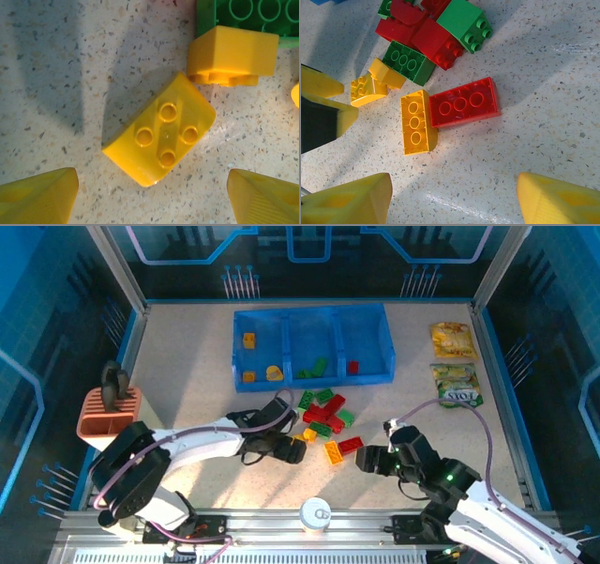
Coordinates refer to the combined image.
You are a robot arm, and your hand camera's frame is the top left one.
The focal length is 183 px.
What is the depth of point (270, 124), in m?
0.123
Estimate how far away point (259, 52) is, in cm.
8.1
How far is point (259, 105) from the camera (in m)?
0.120
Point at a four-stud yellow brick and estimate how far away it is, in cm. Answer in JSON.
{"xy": [161, 135], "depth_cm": 9.0}
